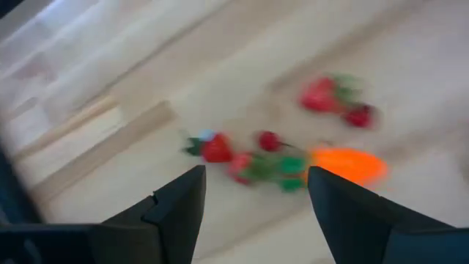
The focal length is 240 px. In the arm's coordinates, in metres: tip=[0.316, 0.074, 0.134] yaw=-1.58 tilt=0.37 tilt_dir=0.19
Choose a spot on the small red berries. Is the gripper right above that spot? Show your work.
Small red berries: at (217, 149)
Where the gripper would land: (257, 154)
Gap right in the picture ≈ -0.039 m
Gap up in the picture ≈ 0.006 m
Picture right, in the arm's axes = (cos(yaw), sin(yaw)) = (cos(-1.58), sin(-1.58)) = (-0.009, -1.000)
Picture up, in the arm's axes = (-sin(yaw), cos(yaw)) = (1.000, -0.009)
Move = gap right * picture right + gap up * picture up = -0.039 * (-0.009, -1.000) + 0.006 * (1.000, -0.009) = (0.006, 0.039) m
Goal = tip + move = (0.316, 0.074) + (0.006, 0.039) = (0.322, 0.113) m
Distance to move = sqrt(0.006^2 + 0.039^2) = 0.039 m
Lined up (within 0.02 m)? 0.039 >= 0.02, so no
